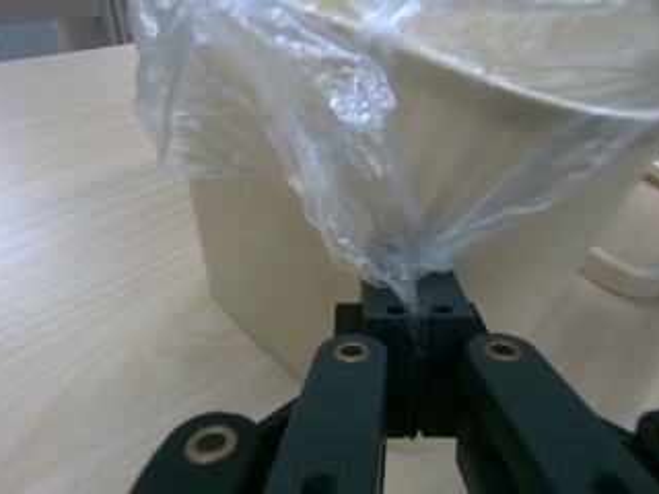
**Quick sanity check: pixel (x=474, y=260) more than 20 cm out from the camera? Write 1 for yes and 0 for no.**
0

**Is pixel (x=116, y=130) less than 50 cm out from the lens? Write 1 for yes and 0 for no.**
1

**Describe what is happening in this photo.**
A black gripper is pinching clear, crinkled plastic that hangs over the rim of a cream-colored container. The container stands on a light surface with a wood-grain look. Part of a pale, curved object is visible at the right edge.

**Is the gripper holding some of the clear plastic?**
Yes, the gripper's jaws are pinching the clear plastic.

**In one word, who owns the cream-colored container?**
Unknown

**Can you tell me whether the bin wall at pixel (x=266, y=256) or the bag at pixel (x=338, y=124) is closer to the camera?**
That would be the bag.

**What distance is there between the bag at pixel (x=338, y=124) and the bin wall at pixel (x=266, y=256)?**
It's about 7.6 cm.

